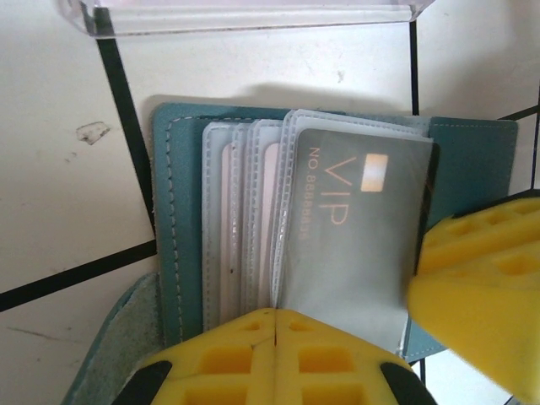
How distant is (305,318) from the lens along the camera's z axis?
0.083 m

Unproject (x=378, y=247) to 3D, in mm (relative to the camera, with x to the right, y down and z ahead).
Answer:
(36, 14, 108)

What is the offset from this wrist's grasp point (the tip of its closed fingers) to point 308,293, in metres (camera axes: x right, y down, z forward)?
(0.010, -0.008, 0.004)

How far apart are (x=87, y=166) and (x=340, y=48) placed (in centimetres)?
7.8

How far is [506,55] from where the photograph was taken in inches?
5.82

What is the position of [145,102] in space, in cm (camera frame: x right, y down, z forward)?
(-2.8, -2.3, 7.6)

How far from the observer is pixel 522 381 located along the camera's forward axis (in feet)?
0.270

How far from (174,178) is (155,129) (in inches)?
0.46

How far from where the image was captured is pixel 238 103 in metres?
0.088

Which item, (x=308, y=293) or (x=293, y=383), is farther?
(x=308, y=293)

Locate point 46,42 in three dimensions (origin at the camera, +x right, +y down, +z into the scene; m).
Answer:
(-0.044, -0.032, 0.065)

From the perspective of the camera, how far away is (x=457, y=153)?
0.132 m

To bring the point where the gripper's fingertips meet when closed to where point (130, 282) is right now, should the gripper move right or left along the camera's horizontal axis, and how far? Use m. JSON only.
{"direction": "left", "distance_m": 0.036}

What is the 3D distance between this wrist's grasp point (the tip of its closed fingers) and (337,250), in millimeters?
29

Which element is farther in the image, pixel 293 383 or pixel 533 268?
pixel 533 268

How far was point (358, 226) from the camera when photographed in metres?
0.101

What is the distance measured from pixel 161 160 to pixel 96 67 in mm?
23

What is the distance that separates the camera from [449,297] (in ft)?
0.313

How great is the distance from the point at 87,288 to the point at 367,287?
81 millimetres

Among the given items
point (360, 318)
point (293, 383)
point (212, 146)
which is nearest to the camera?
point (293, 383)

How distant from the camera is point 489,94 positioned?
147mm

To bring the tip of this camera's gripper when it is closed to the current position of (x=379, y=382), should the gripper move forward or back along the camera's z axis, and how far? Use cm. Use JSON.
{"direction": "back", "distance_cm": 3.7}

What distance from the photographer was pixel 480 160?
13.8cm

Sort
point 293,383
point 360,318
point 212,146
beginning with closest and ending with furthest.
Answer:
1. point 293,383
2. point 212,146
3. point 360,318

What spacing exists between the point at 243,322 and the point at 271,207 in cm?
2.9

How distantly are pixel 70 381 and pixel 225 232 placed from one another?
51 mm
